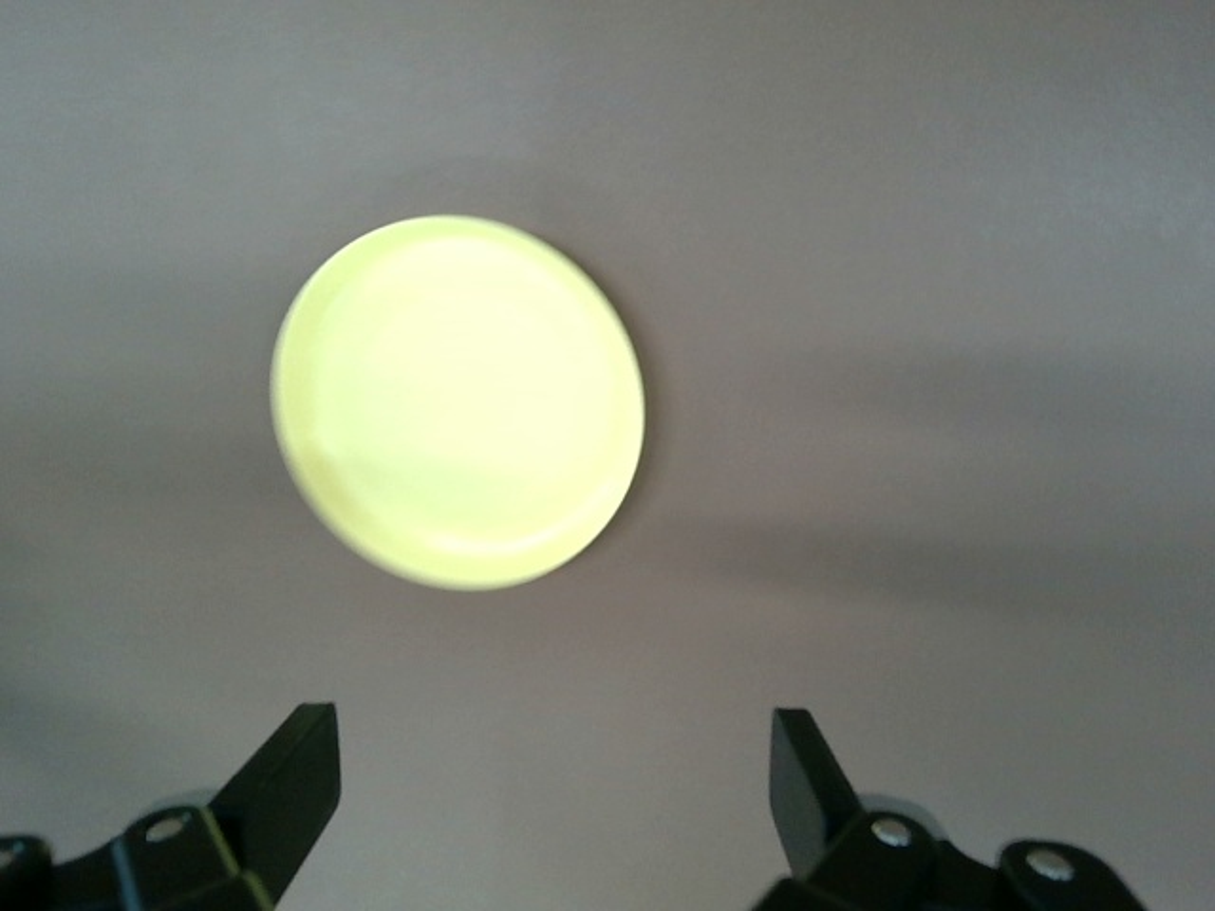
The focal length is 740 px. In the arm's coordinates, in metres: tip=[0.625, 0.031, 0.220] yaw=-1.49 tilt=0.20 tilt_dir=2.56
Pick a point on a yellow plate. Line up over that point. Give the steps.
Yellow plate: pixel (458, 399)
Where the gripper would land: (637, 466)
Error right in the picture ≈ -0.091 m
Error up in the picture ≈ 0.030 m
Picture right, in the arm's axes = (cos(yaw), sin(yaw)) = (cos(-1.49), sin(-1.49)) = (0.081, -0.997)
Picture up, in the arm's axes = (-sin(yaw), cos(yaw)) = (0.997, 0.081)
Move = error right × picture right + error up × picture up = -0.091 × (0.081, -0.997) + 0.030 × (0.997, 0.081) = (0.023, 0.093) m
Goal = tip + move = (0.625, 0.031) + (0.023, 0.093) = (0.648, 0.124) m
Length of the move = √(0.023² + 0.093²) = 0.096 m
Already lined up (within 0.02 m)? 0.096 ≥ 0.02, so no
